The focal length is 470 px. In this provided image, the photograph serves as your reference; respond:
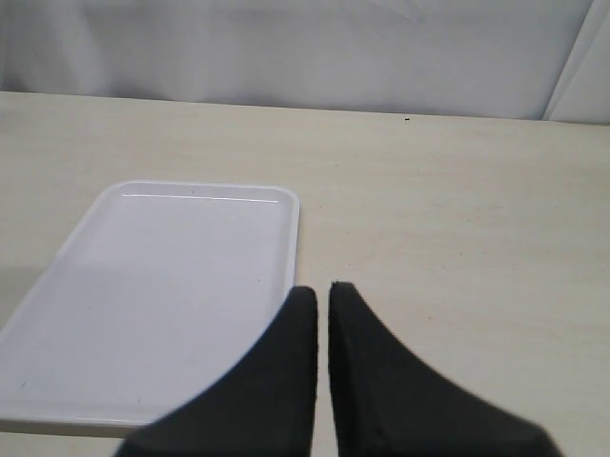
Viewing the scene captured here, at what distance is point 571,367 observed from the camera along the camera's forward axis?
1.168 feet

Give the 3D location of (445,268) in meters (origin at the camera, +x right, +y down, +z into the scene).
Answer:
(0.133, 0.054, 0.440)

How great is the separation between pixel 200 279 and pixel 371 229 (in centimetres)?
18.0

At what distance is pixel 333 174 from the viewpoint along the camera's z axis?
1.884 ft

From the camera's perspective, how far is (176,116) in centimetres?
69.4

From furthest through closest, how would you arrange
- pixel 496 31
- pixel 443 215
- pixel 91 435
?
1. pixel 496 31
2. pixel 443 215
3. pixel 91 435

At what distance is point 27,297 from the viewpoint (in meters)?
0.37

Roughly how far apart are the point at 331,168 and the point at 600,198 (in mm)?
317

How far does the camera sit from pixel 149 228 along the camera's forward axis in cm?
46.7

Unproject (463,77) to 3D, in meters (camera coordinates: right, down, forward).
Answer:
(0.234, -0.196, 0.691)

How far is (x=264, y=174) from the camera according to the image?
1.859ft

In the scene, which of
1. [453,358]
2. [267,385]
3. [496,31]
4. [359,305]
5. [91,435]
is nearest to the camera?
[267,385]

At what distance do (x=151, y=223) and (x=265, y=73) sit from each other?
0.34 m

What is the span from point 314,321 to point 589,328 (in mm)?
381

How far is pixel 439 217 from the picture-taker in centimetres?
50.9

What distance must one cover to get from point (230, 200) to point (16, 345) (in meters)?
0.24

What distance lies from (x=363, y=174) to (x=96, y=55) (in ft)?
1.51

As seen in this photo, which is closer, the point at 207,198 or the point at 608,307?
the point at 608,307

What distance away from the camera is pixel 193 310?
0.38 m

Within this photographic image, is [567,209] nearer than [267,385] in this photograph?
No

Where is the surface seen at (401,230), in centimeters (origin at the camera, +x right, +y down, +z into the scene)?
(10.1, 2.0, 48.5)

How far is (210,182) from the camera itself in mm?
545
